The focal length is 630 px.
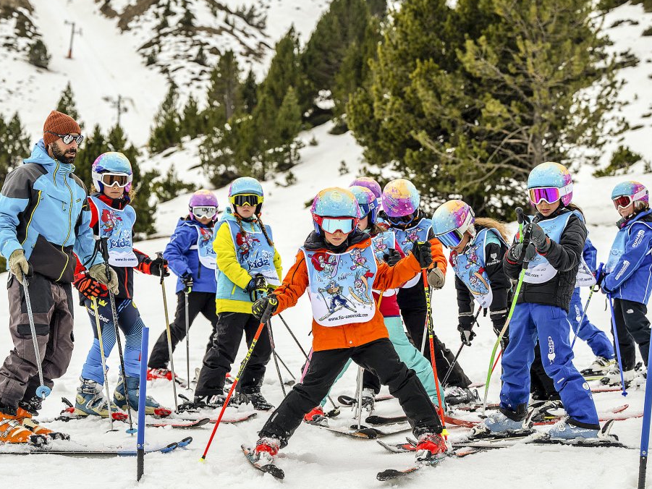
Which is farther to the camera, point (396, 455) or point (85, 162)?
point (85, 162)

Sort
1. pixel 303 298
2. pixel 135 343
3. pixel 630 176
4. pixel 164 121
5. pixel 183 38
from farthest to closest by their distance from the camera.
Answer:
pixel 183 38
pixel 164 121
pixel 630 176
pixel 303 298
pixel 135 343

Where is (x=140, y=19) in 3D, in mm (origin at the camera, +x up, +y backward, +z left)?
(26910, -75507, 22117)

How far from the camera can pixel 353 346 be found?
13.7ft

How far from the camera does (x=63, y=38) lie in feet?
234

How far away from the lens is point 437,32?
57.8 feet

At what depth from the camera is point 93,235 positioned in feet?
16.6

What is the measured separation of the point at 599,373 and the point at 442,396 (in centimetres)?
221

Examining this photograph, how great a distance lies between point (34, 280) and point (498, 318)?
367 centimetres

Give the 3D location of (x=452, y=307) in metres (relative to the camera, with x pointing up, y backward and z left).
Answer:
(-1.12, -11.27, -2.24)

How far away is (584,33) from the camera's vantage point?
1586 centimetres

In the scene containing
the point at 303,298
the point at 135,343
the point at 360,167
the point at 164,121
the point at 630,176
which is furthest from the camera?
the point at 164,121

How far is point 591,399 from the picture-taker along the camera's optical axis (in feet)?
14.6

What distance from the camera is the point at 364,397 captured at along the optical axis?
5.83 meters

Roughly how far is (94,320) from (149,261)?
2.42 feet

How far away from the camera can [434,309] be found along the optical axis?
36.6ft

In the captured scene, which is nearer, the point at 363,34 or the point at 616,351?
the point at 616,351

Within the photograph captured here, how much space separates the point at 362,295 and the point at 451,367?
2.00 meters

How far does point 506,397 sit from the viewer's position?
15.6 feet

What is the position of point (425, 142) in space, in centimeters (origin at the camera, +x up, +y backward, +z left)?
(260, -1612, -253)

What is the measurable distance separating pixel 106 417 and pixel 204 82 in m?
58.8

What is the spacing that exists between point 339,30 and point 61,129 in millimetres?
31052

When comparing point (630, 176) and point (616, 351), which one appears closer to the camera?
point (616, 351)
